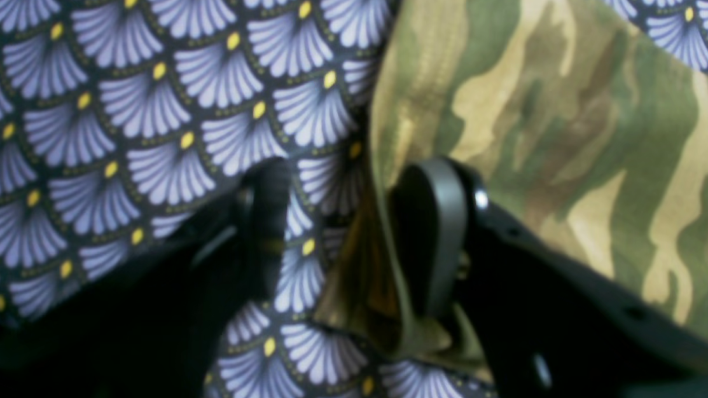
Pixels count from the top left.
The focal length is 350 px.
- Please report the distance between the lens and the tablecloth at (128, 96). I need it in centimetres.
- 12.4cm
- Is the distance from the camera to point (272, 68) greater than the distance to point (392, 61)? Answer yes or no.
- Yes
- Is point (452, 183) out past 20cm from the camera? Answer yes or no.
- No
